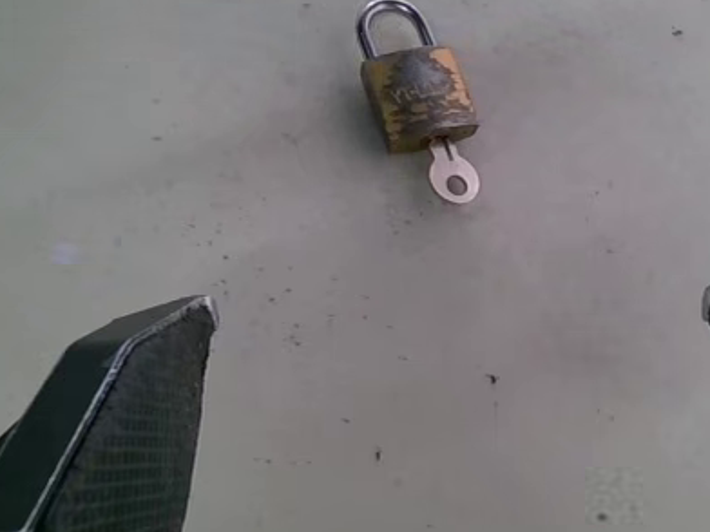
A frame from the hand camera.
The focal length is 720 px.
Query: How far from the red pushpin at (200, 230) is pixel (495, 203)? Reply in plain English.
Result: This image doesn't seem to have a red pushpin in it.
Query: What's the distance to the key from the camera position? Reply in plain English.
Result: Somewhere near 0.18 m.
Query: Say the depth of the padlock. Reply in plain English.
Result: Depth: 0.17 m.
